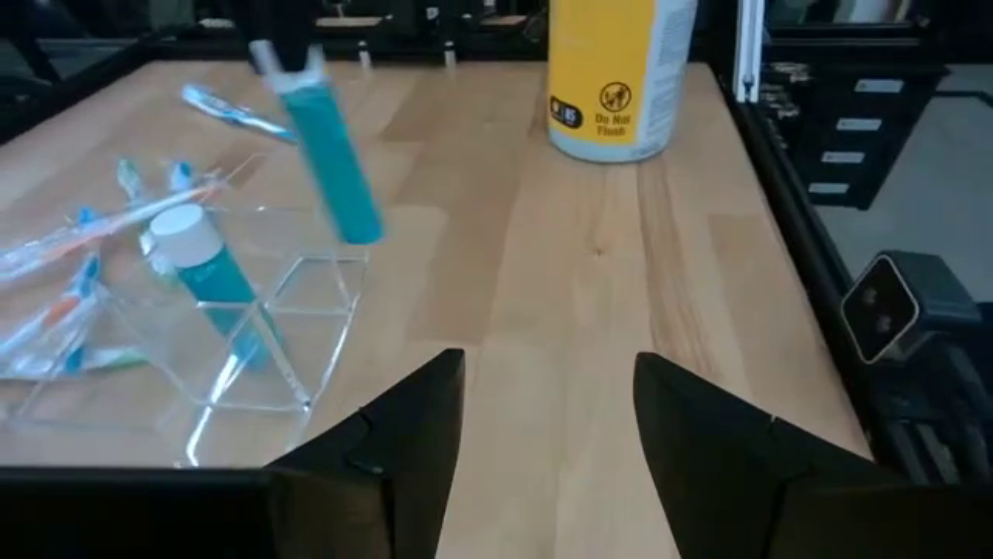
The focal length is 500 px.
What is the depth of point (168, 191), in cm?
42.3
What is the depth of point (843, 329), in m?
0.274
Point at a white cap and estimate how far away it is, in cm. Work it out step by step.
Location: (188, 238)
Endpoints: (171, 208), (199, 265)
Size in pixels = √((199 − 171)² + (265 − 208)²) = 64 px
Actual size ≈ 2.9 cm
Depth = focal length × actual size / size in pixels = 500 × 2.9 / 64 = 22.7 cm
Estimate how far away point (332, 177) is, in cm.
21.3
